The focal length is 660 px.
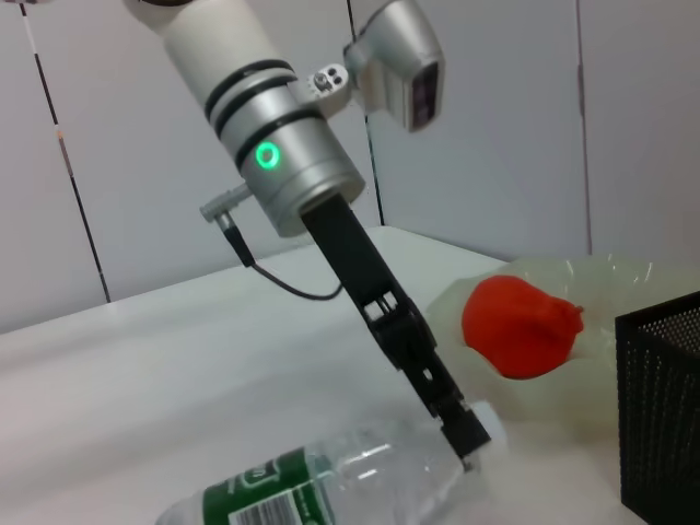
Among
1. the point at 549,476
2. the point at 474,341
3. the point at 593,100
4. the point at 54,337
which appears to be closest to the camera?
the point at 549,476

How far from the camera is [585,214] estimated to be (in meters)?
0.646

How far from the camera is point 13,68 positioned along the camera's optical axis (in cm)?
77.9

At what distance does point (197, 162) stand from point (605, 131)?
523 mm

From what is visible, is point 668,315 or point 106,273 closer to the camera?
point 668,315

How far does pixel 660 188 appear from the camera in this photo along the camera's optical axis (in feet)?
1.847

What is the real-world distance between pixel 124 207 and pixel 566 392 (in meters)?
0.630

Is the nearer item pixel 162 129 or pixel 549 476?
pixel 549 476

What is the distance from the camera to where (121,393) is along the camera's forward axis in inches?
23.69

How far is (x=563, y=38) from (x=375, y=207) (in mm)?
440

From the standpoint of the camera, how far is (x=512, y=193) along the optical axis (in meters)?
0.730

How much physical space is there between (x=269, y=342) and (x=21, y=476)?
24.2 cm

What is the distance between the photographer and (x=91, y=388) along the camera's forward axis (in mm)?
619

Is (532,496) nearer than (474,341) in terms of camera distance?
Yes

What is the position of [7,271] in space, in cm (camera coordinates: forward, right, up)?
(82.9, -43.4, -1.0)

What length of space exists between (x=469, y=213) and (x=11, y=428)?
0.533m

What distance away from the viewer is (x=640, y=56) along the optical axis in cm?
54.5

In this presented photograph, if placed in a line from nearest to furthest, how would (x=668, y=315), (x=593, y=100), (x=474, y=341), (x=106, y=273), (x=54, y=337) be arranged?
(x=668, y=315) → (x=474, y=341) → (x=593, y=100) → (x=54, y=337) → (x=106, y=273)

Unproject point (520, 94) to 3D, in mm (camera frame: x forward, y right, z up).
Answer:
(678, 165, 172)

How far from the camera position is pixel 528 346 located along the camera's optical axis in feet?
1.585

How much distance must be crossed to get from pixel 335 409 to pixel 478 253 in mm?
368

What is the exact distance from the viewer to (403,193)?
36.81 inches

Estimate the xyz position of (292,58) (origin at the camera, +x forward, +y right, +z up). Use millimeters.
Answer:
(900, -88, 278)
